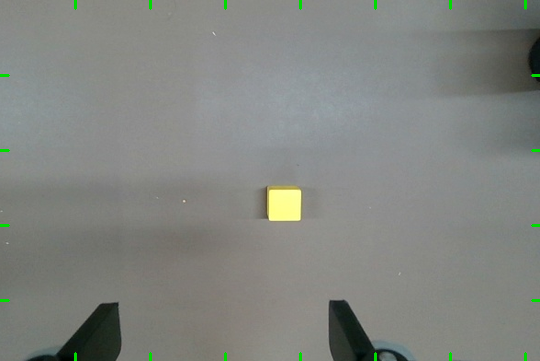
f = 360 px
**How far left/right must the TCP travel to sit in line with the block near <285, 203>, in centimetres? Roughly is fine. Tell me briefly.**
Roughly 7 centimetres right.

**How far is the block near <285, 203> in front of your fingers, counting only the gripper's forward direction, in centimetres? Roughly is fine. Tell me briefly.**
Approx. 39 centimetres.

